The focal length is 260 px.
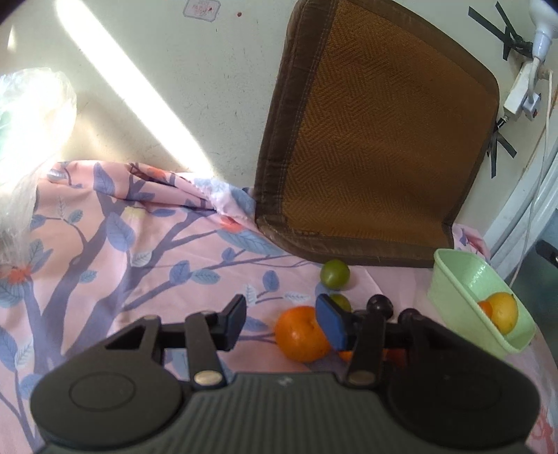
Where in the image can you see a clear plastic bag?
(31, 115)

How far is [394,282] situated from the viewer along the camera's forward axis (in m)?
0.29

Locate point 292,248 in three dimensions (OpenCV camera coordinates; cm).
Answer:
(0.8, 0.9, 28.2)

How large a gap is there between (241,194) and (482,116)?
15.80 inches

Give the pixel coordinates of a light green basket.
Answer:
(453,276)

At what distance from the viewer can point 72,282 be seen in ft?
0.47

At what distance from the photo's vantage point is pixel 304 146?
29.0cm

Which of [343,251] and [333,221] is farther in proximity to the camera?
[333,221]

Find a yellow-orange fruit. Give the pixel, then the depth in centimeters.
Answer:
(502, 311), 24.1 centimeters

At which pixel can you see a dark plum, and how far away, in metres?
(380,306), 0.223 metres

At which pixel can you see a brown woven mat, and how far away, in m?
[377,140], 0.300 m

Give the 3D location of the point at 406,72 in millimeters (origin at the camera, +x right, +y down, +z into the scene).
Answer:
(147, -204, 241)

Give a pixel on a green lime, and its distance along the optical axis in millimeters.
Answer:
(335, 274), 238 millimeters

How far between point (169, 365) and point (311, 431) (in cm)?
12.4

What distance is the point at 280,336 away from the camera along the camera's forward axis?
16.6 centimetres

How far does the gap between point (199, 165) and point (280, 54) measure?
0.517 feet

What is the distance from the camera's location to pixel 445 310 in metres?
0.26

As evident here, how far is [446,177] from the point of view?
0.36 m

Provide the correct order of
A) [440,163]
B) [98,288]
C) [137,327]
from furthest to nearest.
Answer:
[440,163], [98,288], [137,327]

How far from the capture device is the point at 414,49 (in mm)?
220

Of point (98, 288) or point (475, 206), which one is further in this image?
point (475, 206)

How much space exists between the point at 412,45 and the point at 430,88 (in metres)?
0.07

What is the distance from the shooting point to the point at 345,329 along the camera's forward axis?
0.336 ft
